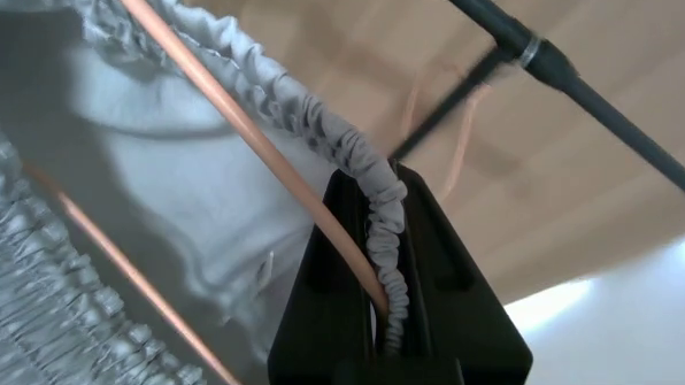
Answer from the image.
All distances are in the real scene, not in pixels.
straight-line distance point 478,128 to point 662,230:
50.6 centimetres
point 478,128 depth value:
71.6 centimetres
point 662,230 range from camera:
81.1 centimetres
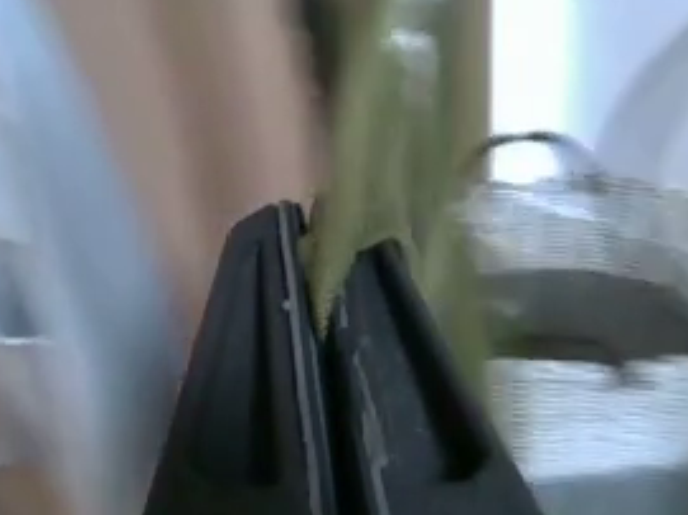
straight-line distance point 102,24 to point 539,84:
88.9 centimetres
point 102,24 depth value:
73.6 centimetres
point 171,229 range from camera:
90.2 centimetres
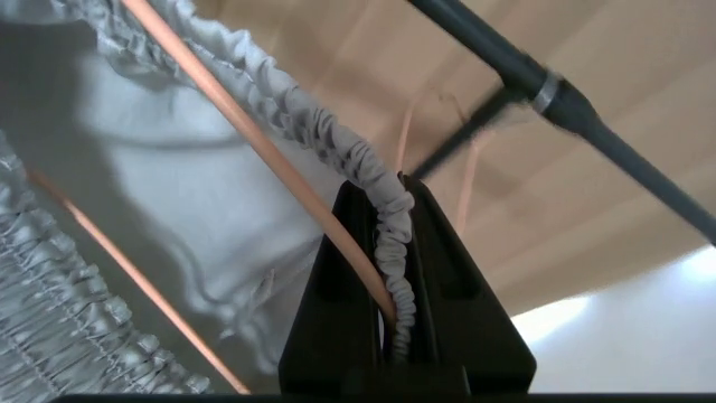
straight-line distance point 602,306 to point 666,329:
13.2 centimetres
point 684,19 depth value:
44.8 centimetres
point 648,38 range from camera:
47.1 centimetres
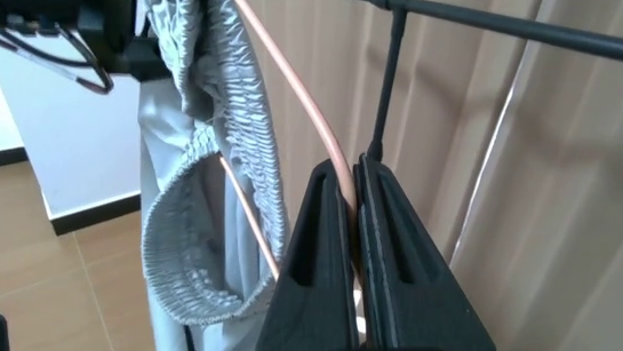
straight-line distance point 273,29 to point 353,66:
33.2 centimetres
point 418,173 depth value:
82.6 centimetres
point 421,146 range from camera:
79.4 centimetres
